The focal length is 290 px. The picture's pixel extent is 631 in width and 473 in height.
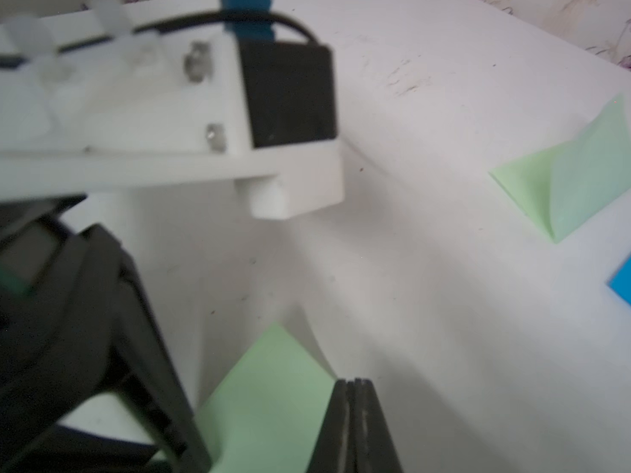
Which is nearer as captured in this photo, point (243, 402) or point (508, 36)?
point (243, 402)

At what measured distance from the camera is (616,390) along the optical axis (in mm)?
122

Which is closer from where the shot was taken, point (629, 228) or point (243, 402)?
point (243, 402)

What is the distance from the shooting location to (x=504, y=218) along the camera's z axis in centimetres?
17.8

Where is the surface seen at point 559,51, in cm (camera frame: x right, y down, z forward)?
(29.8, -21.1, 31.4)

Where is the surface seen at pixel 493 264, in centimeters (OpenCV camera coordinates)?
(10.6, 1.6, 16.0)

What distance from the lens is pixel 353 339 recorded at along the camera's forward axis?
0.458ft

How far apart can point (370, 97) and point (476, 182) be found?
0.395ft

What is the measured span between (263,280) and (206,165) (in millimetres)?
95

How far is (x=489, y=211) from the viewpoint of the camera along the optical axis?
0.181 metres

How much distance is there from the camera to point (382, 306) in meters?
0.148

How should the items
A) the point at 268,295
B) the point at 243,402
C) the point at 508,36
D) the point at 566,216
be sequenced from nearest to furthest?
the point at 243,402 → the point at 268,295 → the point at 566,216 → the point at 508,36

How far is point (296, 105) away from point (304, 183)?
2.0cm

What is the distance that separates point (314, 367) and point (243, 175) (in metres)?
0.092

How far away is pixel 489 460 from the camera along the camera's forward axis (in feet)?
0.367

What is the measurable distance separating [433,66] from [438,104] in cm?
6.7

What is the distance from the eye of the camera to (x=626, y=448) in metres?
0.111

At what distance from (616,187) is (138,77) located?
0.292 metres

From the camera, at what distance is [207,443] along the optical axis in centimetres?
12.1

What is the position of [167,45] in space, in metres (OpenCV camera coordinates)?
(-0.035, -0.043, 0.073)

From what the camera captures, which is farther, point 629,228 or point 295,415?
point 629,228

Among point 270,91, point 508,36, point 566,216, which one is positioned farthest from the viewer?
point 508,36

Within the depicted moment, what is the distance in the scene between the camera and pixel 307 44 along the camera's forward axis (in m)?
0.079
